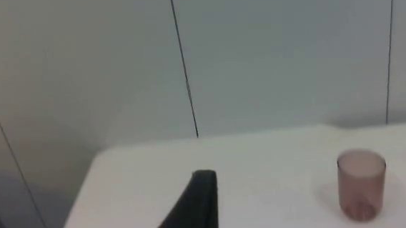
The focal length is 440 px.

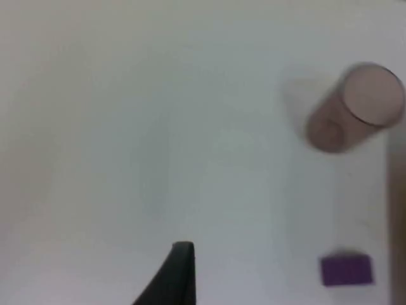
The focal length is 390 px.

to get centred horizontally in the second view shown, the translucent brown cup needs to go left.
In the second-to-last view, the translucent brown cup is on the right.
